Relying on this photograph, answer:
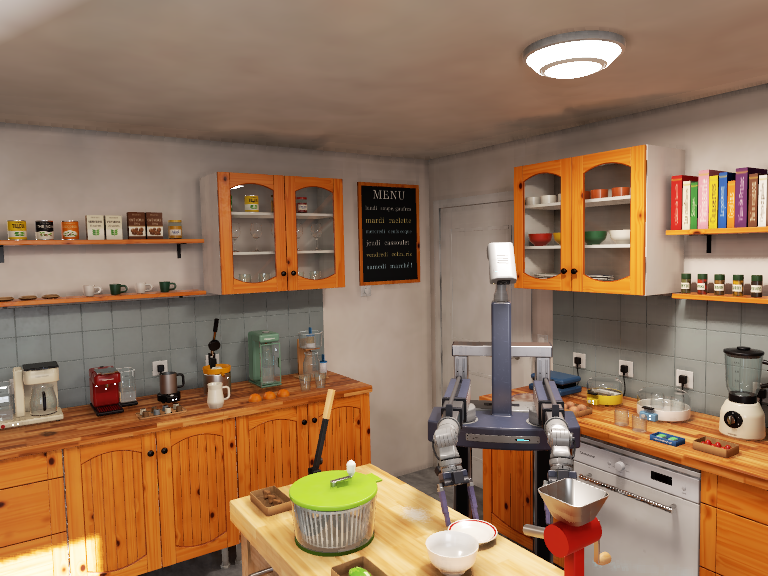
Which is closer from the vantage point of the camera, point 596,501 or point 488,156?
point 596,501

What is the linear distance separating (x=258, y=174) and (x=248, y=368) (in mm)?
1237

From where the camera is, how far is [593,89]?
99.27 inches

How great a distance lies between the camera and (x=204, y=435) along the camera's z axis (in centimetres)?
295.8

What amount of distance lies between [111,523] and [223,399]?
76.2 centimetres

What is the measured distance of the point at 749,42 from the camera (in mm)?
1967

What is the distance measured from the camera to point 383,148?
3892 millimetres

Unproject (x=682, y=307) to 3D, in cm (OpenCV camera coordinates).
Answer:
(147.2, 9.6, 283.3)

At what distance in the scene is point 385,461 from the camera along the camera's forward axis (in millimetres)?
4329

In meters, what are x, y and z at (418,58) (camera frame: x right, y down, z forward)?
(0.124, -0.824, 2.062)

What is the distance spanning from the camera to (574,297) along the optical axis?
3.363 meters

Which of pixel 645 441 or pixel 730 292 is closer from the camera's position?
pixel 645 441

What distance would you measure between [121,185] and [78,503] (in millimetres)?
1675

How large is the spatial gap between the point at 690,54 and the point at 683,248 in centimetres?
104.5

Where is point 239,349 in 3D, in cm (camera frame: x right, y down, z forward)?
(-91.8, 39.1, 364.8)

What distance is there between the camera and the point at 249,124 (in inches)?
121.07

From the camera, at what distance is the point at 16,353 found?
2981 mm

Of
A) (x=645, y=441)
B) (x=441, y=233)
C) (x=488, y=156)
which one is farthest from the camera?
(x=441, y=233)

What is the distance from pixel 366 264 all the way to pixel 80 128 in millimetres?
1964

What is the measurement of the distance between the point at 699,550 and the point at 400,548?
4.574 feet

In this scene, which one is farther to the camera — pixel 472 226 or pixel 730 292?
pixel 472 226

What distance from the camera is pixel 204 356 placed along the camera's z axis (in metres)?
3.526

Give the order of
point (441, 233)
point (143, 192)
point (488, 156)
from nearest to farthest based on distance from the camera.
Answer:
point (143, 192) < point (488, 156) < point (441, 233)
